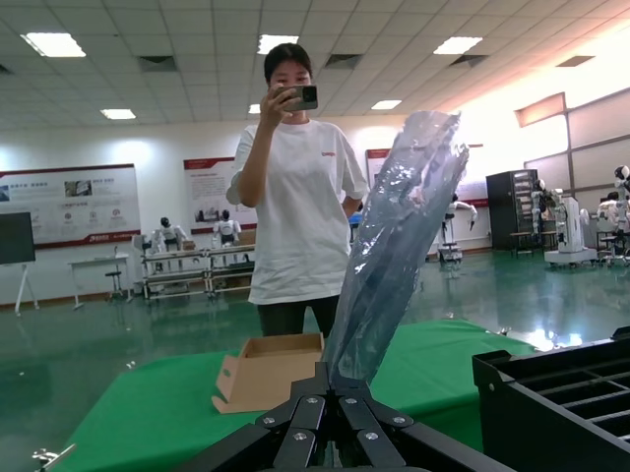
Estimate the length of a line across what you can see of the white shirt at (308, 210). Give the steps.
True size: about 68.0 cm
Edges: (287, 301), (329, 123)
Apparent size = sqrt((329 - 287)^2 + (301 - 123)^2) = 183 px
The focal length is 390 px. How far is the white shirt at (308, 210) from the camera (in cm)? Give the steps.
Depth = focal length * true size / apparent size = 390 * 68.0 / 183 = 144.9 cm
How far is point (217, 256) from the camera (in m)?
7.452
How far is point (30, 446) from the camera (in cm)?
236.7
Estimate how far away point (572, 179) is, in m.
8.125
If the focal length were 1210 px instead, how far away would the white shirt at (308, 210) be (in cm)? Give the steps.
Depth = focal length * true size / apparent size = 1210 * 68.0 / 183 = 449.6 cm
